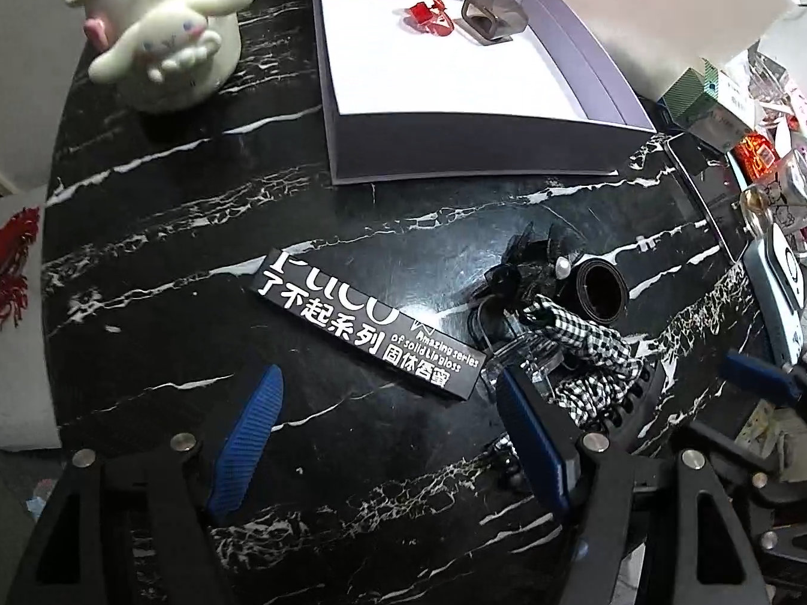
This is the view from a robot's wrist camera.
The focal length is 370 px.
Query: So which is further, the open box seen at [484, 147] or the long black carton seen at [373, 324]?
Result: open box
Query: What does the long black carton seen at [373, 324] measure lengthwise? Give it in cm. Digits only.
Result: 11.6
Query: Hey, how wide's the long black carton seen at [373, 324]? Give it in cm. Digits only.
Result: 2.4
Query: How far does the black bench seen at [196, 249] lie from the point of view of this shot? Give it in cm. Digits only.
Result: 18.7
